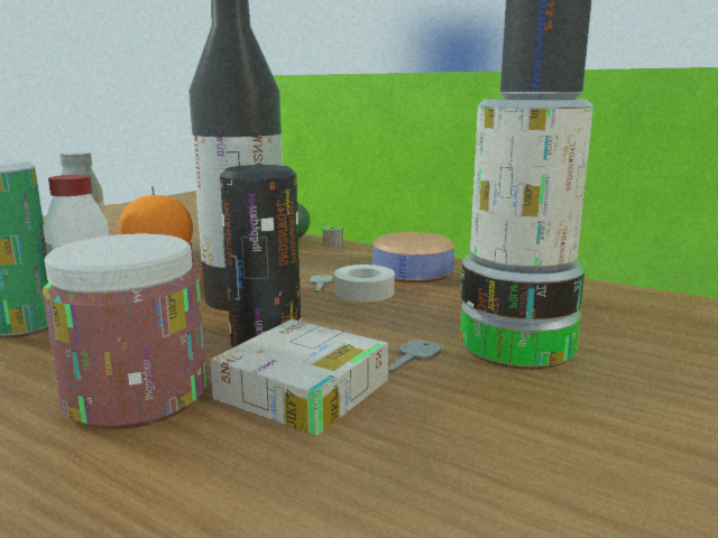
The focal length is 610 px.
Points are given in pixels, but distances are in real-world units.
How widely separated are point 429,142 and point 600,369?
67.0cm

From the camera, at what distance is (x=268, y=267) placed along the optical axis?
0.42 metres

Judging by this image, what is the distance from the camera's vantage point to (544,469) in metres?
0.31

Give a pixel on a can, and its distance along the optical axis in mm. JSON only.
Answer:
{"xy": [522, 291], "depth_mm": 398}

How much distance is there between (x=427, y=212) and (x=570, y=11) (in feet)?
2.28

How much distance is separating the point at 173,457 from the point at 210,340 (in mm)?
158

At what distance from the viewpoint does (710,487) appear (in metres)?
0.29

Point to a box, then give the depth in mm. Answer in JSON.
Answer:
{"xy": [300, 374], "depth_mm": 350}

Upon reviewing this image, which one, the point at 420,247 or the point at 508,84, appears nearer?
the point at 508,84

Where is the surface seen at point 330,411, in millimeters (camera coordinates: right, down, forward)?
(-16, 82, 347)

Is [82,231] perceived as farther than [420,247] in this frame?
No

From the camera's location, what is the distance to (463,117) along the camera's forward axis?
980mm

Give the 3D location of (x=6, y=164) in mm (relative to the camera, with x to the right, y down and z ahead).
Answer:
(-260, -77, 447)

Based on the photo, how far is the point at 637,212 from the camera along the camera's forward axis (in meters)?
0.87

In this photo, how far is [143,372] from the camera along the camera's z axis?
33.5cm

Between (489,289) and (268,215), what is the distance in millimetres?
157

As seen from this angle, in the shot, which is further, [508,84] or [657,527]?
[508,84]

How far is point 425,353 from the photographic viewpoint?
437 mm

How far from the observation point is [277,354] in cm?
37.7

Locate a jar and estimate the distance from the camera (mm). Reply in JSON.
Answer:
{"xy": [125, 328], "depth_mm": 325}
